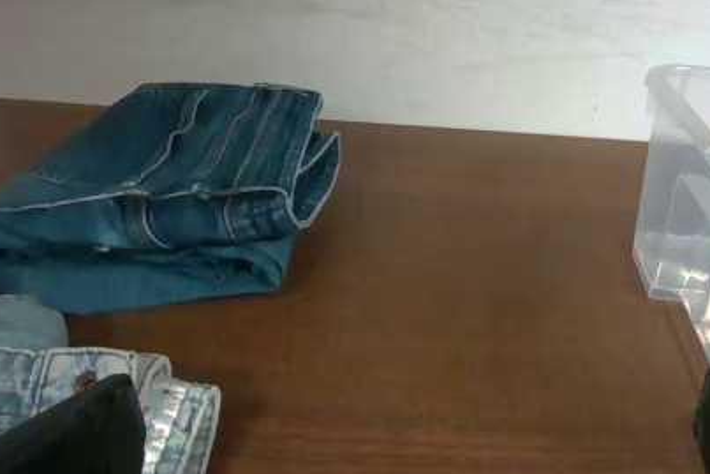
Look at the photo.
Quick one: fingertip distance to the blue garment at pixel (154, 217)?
0.301 m

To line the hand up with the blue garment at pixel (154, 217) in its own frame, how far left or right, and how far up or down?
0.164 m left, 0.090 m down

